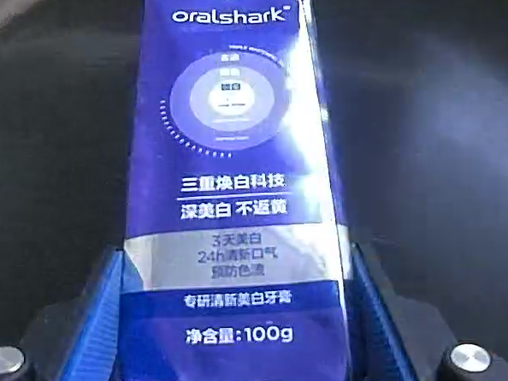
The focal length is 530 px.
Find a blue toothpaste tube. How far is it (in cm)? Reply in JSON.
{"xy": [233, 348], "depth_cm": 9.8}
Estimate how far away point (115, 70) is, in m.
0.372
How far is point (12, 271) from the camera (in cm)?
29.1
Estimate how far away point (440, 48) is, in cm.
33.7
